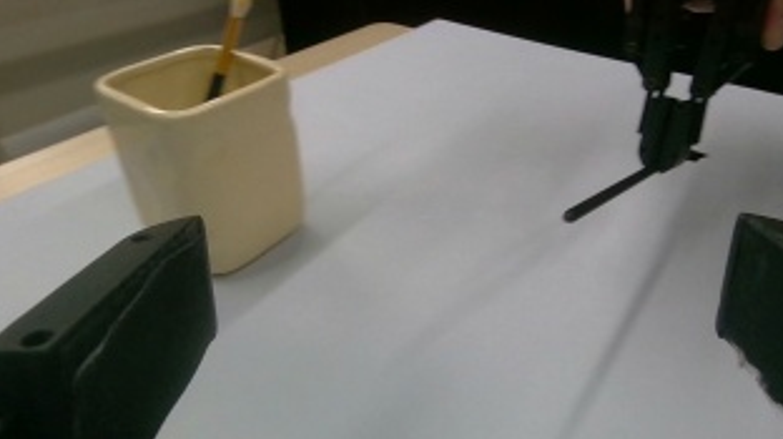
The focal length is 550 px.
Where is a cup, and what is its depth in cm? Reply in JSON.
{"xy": [207, 151], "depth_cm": 27.3}
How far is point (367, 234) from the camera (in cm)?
36.0
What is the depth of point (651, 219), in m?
0.37
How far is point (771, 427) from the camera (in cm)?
24.5
